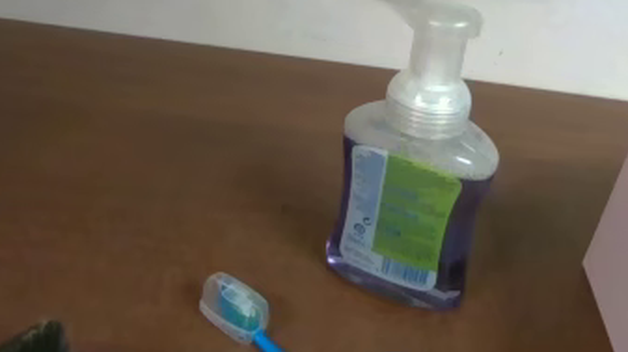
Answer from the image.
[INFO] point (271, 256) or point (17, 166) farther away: point (17, 166)
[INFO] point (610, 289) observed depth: 33.7 centimetres
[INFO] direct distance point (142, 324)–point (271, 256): 8.4 centimetres
